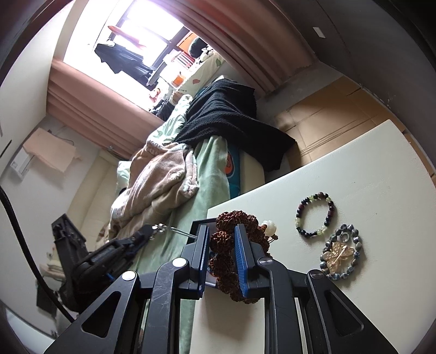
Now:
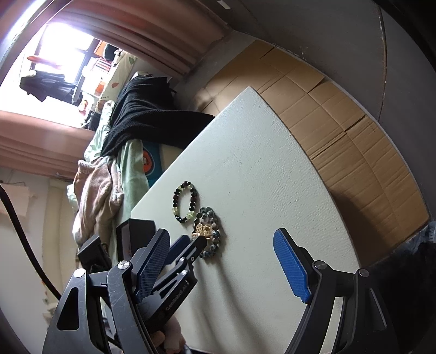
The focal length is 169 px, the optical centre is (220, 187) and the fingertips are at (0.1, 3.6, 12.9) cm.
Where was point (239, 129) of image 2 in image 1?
[385, 157]
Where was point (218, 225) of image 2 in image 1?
[360, 247]
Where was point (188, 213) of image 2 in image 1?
[321, 228]
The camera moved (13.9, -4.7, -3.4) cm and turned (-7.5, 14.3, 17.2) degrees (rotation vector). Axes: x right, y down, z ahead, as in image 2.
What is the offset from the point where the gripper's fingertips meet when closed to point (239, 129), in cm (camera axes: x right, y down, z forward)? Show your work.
Match in image 1: (385, 157)
Lens distortion: too large to triangulate
Depth ~ 21.9 cm
Right of the camera ~ 2.6 cm
Down from the camera ~ -7.9 cm
From the fingertips = (right, down, depth) - fingertips = (2.6, -7.9, 21.9) - (0.1, 3.6, 12.9) = (2.5, -11.5, 9.0) cm
If I closed now, would that point be between the fingertips? no
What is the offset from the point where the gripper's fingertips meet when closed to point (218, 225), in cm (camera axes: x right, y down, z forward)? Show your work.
Match in image 1: (360, 247)
Lens distortion: too large to triangulate
Depth ~ 21.8 cm
Right of the camera ~ -0.2 cm
Down from the camera ~ 5.1 cm
From the fingertips = (right, down, depth) - fingertips = (-0.2, 5.1, 21.8) - (0.1, 3.6, 12.9) = (-0.3, 1.5, 8.9) cm
If I closed now, would that point be between the fingertips? no
